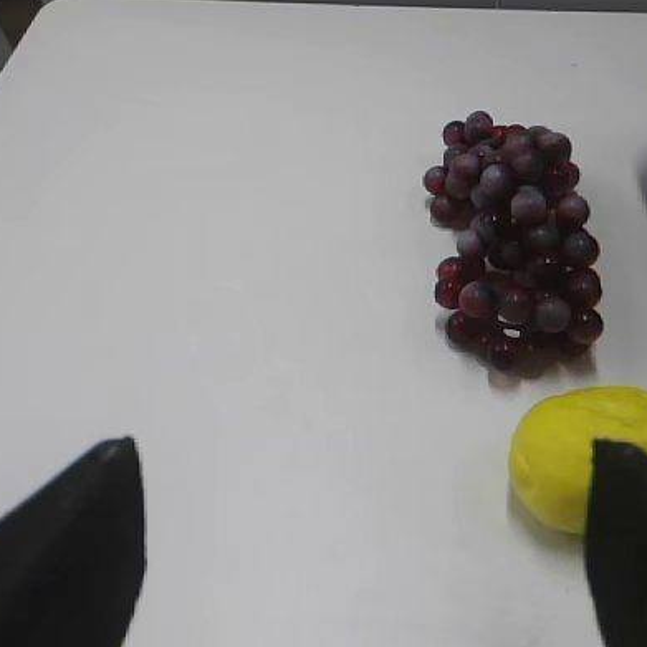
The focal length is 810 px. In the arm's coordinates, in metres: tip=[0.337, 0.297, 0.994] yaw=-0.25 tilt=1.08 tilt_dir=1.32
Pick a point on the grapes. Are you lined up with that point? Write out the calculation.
Grapes: at (515, 240)
Spot straight below the gripper: below the picture
Offset right in the picture ≈ 0.090 m
Offset up in the picture ≈ 0.260 m
Picture right, in the arm's axes = (cos(yaw), sin(yaw)) = (cos(-0.25), sin(-0.25)) = (0.969, -0.247)
Picture up, in the arm's axes = (-sin(yaw), cos(yaw)) = (0.247, 0.969)
Move = offset right × picture right + offset up × picture up = 0.090 × (0.969, -0.247) + 0.260 × (0.247, 0.969) = (0.151, 0.230) m
New position = tip + move = (0.337, 0.297) + (0.151, 0.230) = (0.488, 0.527) m
Distance to move = √(0.151² + 0.230²) = 0.275 m
Lined up (within 0.02 m)? 0.275 ≥ 0.02, so no
